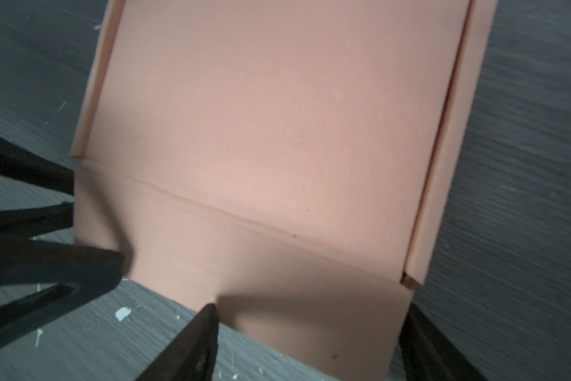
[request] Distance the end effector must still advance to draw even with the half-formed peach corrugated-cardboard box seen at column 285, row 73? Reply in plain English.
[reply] In the pointing direction, the distance still to close between the jaws and the half-formed peach corrugated-cardboard box seen at column 285, row 73 is 0.032 meters.
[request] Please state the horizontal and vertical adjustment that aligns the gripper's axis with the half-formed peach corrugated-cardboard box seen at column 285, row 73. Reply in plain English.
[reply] The sideways and vertical offset from the gripper's axis to the half-formed peach corrugated-cardboard box seen at column 285, row 73 is 0.007 meters to the left and 0.078 meters up.
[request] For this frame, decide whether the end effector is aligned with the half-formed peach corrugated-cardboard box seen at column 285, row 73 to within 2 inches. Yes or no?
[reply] no
